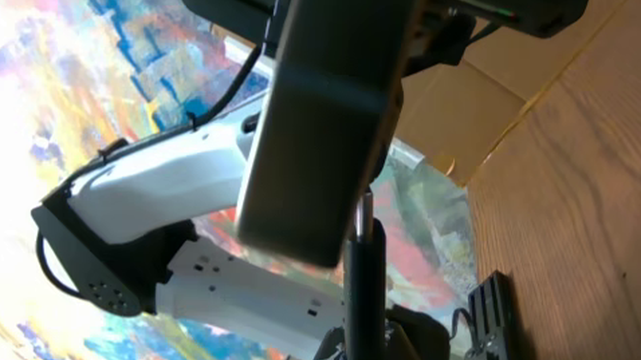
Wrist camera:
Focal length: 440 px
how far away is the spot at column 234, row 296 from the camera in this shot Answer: The camera sees the spot at column 234, row 296 at a depth of 14.4 in.
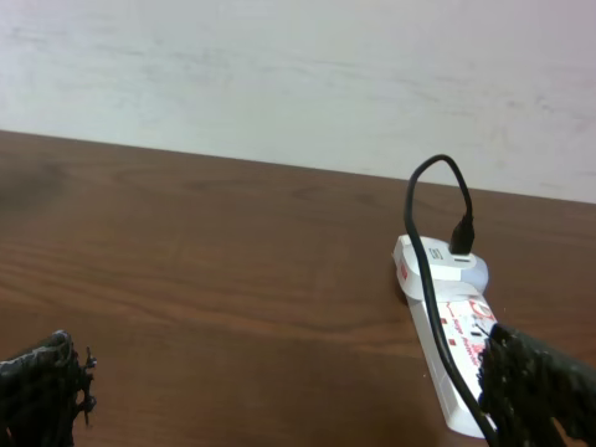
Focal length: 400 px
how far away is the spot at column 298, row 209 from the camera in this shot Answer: The camera sees the spot at column 298, row 209 at a depth of 19.2 in.
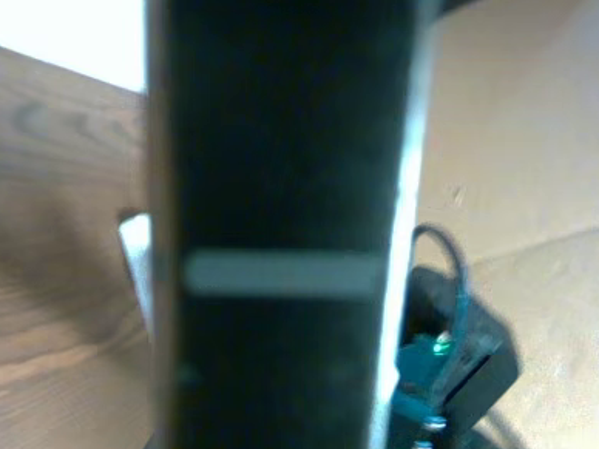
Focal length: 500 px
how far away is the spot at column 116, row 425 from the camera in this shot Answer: The camera sees the spot at column 116, row 425 at a depth of 19.6 in.
